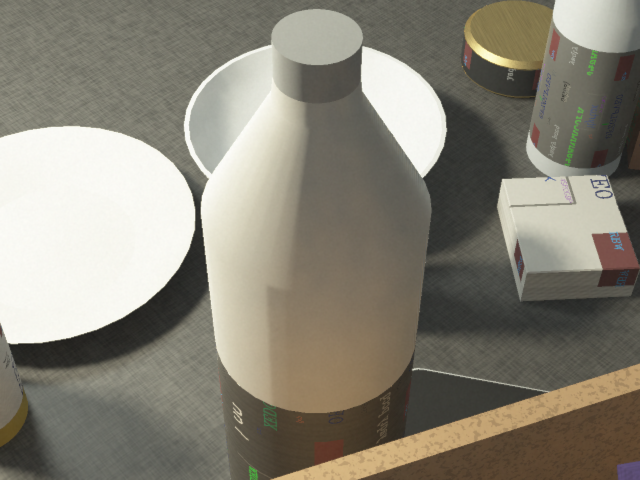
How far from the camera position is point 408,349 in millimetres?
438

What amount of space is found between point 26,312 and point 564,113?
0.371 metres

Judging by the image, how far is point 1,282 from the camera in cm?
67.4

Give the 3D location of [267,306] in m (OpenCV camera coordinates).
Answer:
(-0.019, 0.024, 0.387)

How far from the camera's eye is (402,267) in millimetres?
385

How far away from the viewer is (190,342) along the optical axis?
648 millimetres

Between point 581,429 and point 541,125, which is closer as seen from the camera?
point 581,429

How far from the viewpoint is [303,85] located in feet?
1.126

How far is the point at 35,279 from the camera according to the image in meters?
0.676

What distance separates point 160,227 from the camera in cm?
69.7

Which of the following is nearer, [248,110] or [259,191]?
[259,191]

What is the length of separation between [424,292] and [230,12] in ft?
1.086

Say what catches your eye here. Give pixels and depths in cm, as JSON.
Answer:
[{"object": "can", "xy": [506, 47], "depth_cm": 79.1}]

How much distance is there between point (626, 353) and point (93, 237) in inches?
13.73

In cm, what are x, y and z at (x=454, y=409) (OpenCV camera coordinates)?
(7.7, 9.7, 60.7)

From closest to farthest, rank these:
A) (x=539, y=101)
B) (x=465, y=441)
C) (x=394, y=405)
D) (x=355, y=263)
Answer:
1. (x=465, y=441)
2. (x=355, y=263)
3. (x=394, y=405)
4. (x=539, y=101)

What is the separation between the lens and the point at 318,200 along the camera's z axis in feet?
1.192

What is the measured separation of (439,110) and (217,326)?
0.336m
